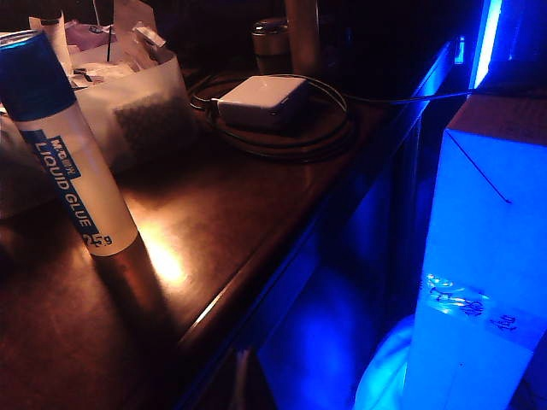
Operator: For the fingers to point straight at the liquid glue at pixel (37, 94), how much horizontal and vertical travel is needed? (Unit: millimeters)
Robot: left: 127; up: 21
Operator: How far from the camera would you say the liquid glue is? (Unit: millimeters)
Robot: 215
Operator: How far am I from the white charger, measured at the fingertips? (Unit: millimeters)
Robot: 342
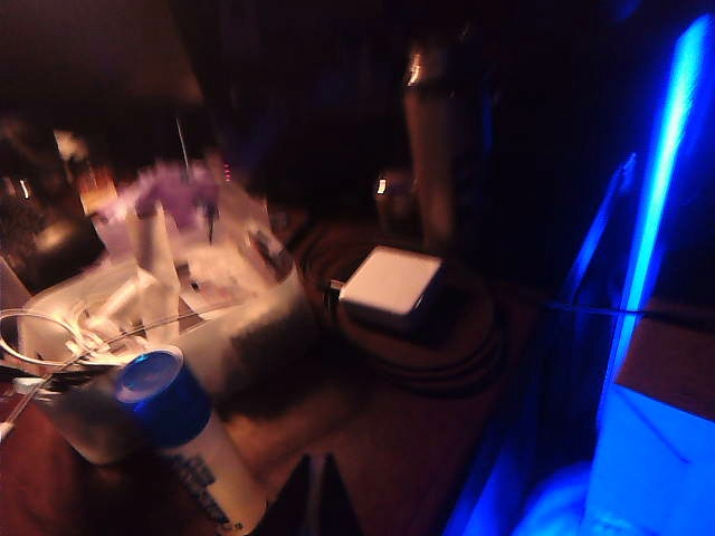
Operator: How far from the camera would you say the white charger is? (Unit: millimeters)
Robot: 471
